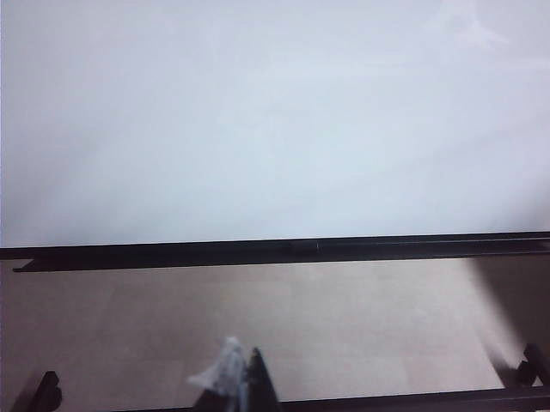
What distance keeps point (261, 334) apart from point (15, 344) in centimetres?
78.2

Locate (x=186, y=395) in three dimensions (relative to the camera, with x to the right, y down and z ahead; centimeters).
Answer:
(-26.8, 52.5, 109.1)

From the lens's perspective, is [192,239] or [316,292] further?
[316,292]

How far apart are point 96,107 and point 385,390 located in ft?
3.456

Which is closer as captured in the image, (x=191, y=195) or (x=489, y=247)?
(x=191, y=195)

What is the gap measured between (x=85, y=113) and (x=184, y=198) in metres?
0.126

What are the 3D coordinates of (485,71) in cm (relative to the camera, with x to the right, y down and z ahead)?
(18.8, -12.5, 36.2)

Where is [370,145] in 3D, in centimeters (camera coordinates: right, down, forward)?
(9.1, -6.3, 40.1)

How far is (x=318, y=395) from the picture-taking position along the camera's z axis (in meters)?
1.090

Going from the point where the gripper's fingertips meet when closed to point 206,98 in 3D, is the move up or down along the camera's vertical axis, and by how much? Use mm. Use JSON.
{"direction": "up", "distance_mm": 139}

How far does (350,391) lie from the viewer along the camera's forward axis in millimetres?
1095

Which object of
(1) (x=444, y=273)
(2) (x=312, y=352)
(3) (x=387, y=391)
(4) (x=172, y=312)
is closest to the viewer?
(3) (x=387, y=391)

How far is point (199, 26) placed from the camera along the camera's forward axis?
32.9 centimetres

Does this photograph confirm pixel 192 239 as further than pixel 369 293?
No

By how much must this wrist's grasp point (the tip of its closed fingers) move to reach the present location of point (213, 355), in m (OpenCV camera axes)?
(-0.202, 0.420, 1.107)

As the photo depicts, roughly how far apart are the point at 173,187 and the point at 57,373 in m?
1.049

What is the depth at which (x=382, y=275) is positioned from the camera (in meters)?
1.498

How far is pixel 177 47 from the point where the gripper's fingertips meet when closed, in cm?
31.3

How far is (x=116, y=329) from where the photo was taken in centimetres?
129.7

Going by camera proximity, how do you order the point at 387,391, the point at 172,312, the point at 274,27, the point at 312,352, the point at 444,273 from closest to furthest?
the point at 274,27, the point at 387,391, the point at 312,352, the point at 172,312, the point at 444,273

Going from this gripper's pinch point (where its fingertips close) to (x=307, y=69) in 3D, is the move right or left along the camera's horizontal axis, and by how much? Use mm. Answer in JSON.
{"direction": "right", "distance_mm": 32}

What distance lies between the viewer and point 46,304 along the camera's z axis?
1402 millimetres

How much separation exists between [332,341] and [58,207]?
3.286 ft

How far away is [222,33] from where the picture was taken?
0.332 m

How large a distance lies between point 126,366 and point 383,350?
78.1cm

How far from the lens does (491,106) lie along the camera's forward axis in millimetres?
382

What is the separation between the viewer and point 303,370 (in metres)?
1.157
